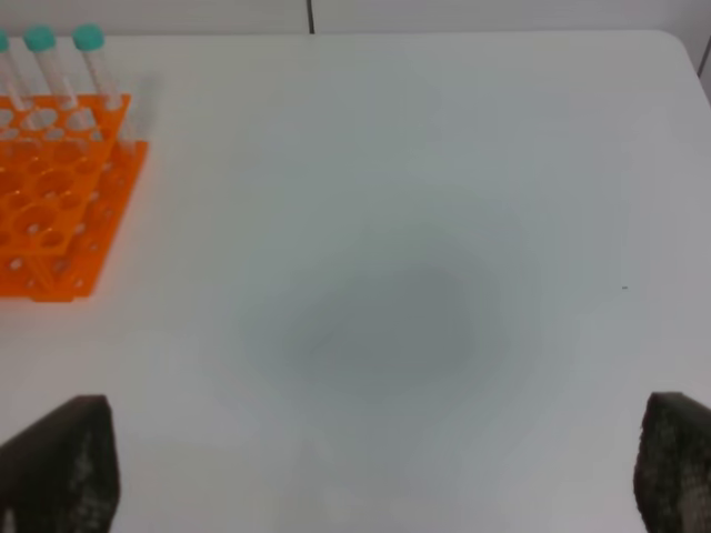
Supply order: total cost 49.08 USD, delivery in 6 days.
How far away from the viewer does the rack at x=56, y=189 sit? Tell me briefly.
The depth is 48.7 cm.
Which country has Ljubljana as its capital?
Ljubljana is the capital of Slovenia.
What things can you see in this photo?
Orange rack, teal-capped clear tubes, white tabletop, dark gripper fingers.
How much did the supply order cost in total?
The supply order cost 49.08 USD in total.
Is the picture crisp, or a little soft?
A little soft and slightly blurry.
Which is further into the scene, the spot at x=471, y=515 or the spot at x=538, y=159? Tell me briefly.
Farther: the spot at x=538, y=159
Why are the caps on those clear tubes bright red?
The caps on the tubes are actually teal, not red.
